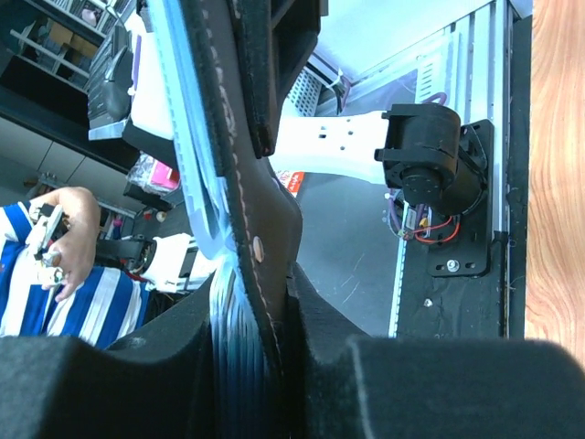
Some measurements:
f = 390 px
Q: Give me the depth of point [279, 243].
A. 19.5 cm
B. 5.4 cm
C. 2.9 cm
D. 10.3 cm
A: D.
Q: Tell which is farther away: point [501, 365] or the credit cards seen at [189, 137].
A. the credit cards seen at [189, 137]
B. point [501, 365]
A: A.
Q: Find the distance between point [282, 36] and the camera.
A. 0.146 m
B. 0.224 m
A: A.
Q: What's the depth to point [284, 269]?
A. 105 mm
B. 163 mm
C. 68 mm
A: A.
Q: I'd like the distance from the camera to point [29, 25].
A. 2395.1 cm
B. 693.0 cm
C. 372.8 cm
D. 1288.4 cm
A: C.
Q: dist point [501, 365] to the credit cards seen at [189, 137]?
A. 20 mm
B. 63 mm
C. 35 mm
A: B.
